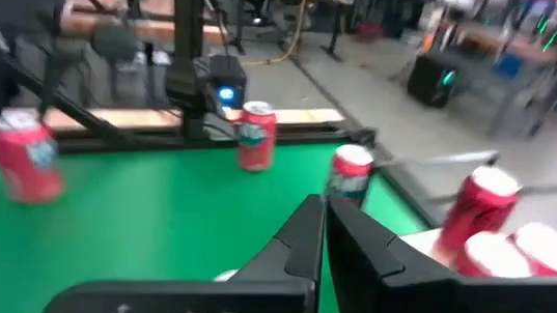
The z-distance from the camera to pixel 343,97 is 3.26 meters.
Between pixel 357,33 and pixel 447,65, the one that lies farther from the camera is pixel 357,33.
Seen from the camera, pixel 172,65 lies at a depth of 0.60 meters.
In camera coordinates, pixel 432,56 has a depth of 3.22 meters.
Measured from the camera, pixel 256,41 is 4.36 meters away.
